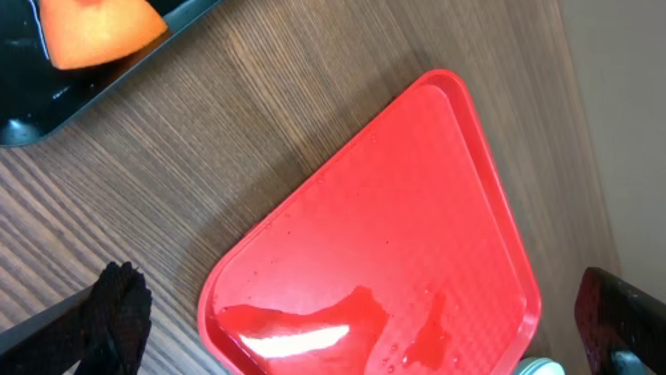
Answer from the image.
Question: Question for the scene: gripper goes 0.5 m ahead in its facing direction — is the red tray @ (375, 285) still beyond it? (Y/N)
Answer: N

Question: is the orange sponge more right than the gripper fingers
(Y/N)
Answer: N

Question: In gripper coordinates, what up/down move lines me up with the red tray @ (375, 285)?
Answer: Down by 0.215 m

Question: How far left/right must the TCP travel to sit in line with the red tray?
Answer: Right by 0.012 m

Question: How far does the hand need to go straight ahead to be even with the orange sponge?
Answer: 0.135 m

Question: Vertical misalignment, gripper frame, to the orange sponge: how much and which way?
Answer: Up by 0.034 m

